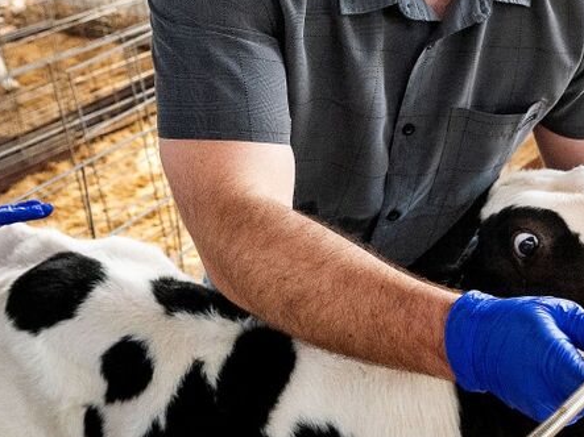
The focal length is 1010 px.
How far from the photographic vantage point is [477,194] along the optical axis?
6.75 feet

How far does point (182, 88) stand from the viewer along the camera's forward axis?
1.68 meters

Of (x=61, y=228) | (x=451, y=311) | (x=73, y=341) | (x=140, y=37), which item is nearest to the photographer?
(x=451, y=311)

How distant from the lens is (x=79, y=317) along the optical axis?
199 centimetres

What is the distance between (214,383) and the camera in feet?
6.04

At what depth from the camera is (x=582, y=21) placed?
1910 millimetres

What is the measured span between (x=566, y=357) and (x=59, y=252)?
129 centimetres

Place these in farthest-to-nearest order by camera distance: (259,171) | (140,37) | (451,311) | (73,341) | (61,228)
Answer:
(61,228) > (140,37) > (73,341) > (259,171) > (451,311)

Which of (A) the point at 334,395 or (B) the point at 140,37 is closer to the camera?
(A) the point at 334,395

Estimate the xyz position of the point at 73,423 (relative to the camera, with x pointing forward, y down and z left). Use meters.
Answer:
(1.95, 0.38, 0.40)

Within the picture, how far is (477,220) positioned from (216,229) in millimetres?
546

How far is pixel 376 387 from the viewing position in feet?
5.85

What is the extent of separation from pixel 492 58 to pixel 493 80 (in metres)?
0.05

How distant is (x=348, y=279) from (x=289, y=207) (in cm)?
21

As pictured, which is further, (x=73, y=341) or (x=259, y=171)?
(x=73, y=341)

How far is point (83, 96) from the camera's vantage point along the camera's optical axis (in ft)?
20.6

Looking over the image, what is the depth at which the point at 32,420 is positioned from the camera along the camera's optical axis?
2.01 m

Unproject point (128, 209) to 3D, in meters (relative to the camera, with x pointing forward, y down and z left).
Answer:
(5.00, -0.04, 0.77)

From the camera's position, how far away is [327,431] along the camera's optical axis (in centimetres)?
177

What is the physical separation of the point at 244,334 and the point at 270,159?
39cm

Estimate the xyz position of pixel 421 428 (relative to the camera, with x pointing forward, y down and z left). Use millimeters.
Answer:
(1738, 363, -224)

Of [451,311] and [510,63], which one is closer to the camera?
[451,311]

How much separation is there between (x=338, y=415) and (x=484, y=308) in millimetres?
581
